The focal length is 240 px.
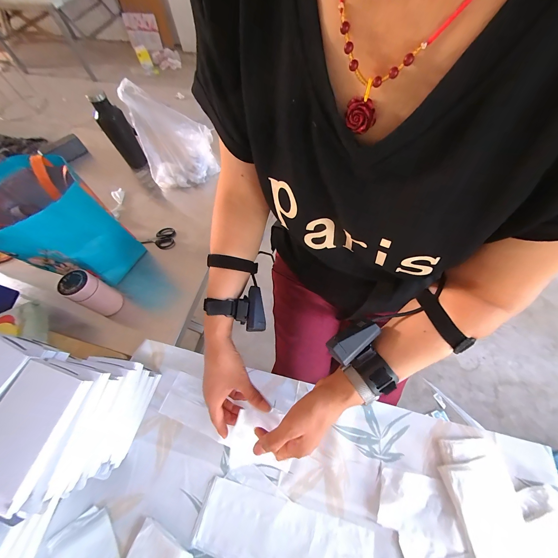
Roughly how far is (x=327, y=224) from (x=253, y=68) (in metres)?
0.164

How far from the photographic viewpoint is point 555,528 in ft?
1.121

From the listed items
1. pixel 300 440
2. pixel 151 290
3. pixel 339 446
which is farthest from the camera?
pixel 151 290

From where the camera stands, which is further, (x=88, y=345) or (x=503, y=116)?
(x=88, y=345)

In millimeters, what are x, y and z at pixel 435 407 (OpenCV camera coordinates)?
(589, 484, 897)

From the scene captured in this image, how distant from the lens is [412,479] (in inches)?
14.98

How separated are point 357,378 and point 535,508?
36.4 centimetres

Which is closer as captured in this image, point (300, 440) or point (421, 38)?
point (421, 38)

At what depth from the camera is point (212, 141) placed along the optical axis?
2.817 feet

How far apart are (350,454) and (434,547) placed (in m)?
0.151

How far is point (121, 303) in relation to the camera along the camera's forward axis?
2.014 feet

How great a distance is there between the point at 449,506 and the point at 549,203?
1.475 ft

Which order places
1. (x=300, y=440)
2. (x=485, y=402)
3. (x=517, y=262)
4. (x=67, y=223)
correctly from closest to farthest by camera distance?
1. (x=517, y=262)
2. (x=300, y=440)
3. (x=67, y=223)
4. (x=485, y=402)

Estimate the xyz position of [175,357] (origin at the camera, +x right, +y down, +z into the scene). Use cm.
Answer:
(-21.2, 16.1, 48.7)

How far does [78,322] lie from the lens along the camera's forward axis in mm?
642

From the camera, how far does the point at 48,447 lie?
0.280 m

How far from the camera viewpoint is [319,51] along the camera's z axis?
0.549 feet

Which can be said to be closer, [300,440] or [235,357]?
[300,440]

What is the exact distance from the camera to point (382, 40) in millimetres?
145

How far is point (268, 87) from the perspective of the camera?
20.3 cm

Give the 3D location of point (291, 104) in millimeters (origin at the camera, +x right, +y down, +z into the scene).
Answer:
(11, -147, 201)

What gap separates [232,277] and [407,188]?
26.4 centimetres

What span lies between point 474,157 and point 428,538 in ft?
1.668
